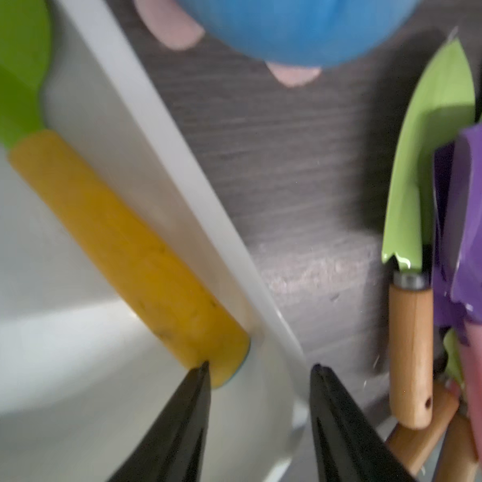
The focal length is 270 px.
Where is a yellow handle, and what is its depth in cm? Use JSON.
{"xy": [153, 280], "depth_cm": 8.5}
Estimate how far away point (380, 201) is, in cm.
14.2
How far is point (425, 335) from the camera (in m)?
0.14
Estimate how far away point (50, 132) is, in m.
0.08
